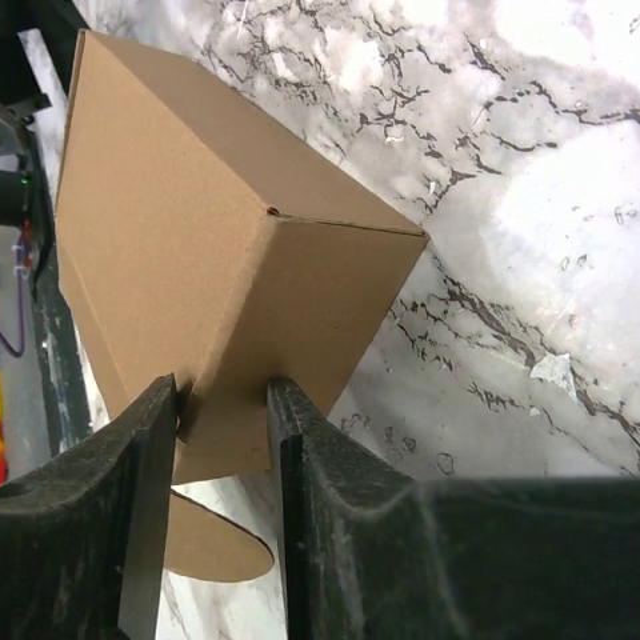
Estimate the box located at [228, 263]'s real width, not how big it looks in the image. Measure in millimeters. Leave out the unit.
124
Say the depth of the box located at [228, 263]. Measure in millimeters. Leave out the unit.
126
